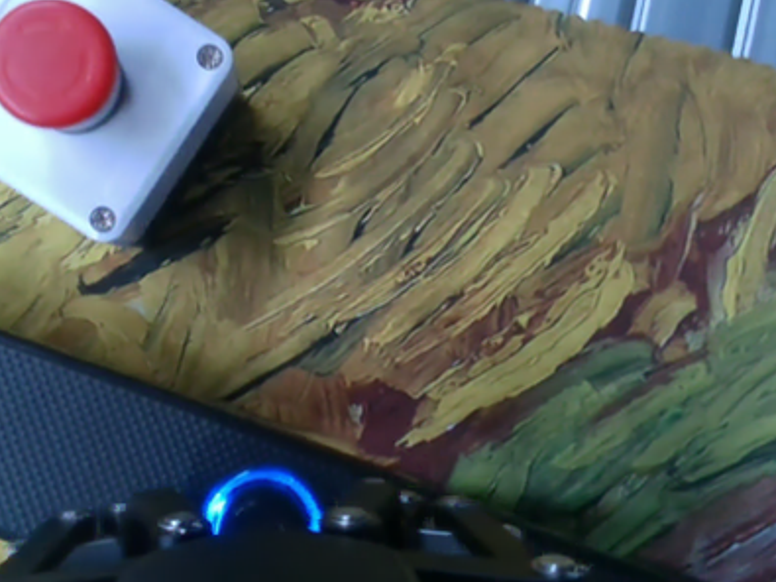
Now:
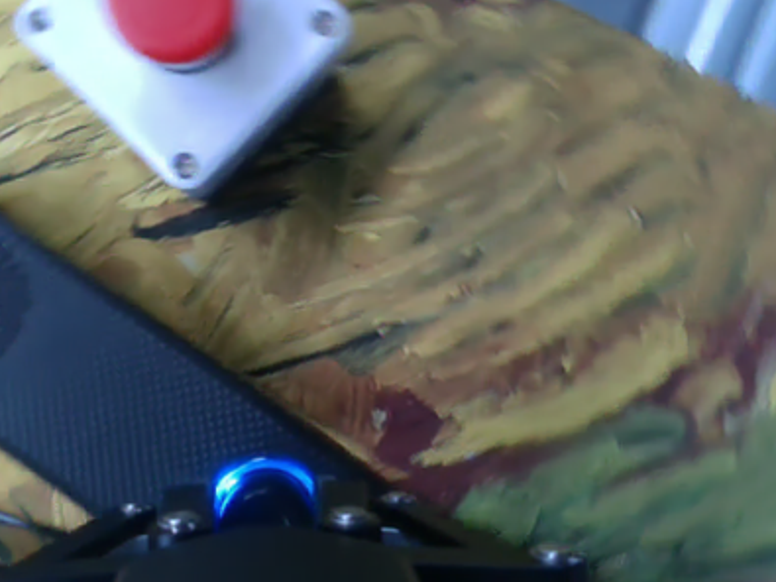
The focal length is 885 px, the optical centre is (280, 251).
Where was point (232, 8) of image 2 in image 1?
[115, 63]
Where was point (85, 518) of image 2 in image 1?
hidden
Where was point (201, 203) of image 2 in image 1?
[138, 249]
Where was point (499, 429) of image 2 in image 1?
[473, 395]
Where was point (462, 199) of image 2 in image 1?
[389, 188]
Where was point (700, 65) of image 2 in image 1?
[588, 15]
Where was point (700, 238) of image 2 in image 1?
[623, 175]
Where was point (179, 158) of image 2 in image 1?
[97, 213]
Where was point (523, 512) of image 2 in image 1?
[514, 468]
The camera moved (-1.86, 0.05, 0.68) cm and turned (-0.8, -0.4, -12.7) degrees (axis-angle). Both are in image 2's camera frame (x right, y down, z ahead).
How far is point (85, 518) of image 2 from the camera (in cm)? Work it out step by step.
Same point in image 1: hidden, so can't triangulate
Depth: about 31.2 cm
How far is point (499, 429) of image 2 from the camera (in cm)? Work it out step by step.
Same point in image 1: (473, 395)
Lens distortion: small
Without the rotation = (473, 395) rotated by (0.8, 0.4, 12.7) degrees = (444, 422)
Disparity in x = 444 - 499 = -55 px
Pixels from centre = 444 - 280 = 164 px
Depth = (focal length * move right - pixels from centre * move ahead) / disparity = (885 * (-1.86) - 164 * 0.68) / (-55) = (-1646.1 - 111.52) / (-55) = -1757.62 / (-55) = 32.0 cm
